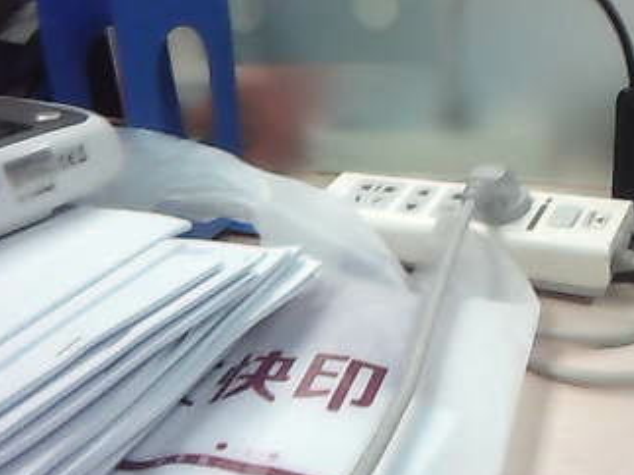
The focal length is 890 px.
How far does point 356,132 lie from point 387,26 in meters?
0.088

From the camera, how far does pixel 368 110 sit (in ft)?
2.212

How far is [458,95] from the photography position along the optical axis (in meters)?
0.647

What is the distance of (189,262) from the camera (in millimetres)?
390

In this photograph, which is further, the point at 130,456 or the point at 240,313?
the point at 240,313

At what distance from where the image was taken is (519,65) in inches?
24.42

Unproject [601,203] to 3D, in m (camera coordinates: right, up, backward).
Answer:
(0.162, 0.019, -0.492)

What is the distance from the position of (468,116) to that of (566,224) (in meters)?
0.192

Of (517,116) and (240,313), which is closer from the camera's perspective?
(240,313)

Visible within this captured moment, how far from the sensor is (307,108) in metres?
0.688

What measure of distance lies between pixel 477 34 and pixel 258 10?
0.163m

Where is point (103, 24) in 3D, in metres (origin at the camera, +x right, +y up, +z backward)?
(-0.129, 0.130, -0.565)

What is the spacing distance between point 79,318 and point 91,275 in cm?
3.4

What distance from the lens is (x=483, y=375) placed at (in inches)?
15.13

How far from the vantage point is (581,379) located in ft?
1.368

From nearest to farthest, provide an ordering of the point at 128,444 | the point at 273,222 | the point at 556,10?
the point at 128,444 < the point at 273,222 < the point at 556,10

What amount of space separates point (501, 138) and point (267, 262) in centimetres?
30.0

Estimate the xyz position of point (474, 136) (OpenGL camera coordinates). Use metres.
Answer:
(0.117, 0.076, -0.657)

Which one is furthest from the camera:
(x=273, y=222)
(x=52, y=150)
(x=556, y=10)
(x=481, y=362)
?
(x=556, y=10)

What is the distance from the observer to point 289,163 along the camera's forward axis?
0.713 metres

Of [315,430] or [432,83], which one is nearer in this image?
[315,430]

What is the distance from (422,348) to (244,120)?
1.202 feet

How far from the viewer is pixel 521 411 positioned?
40.5 cm
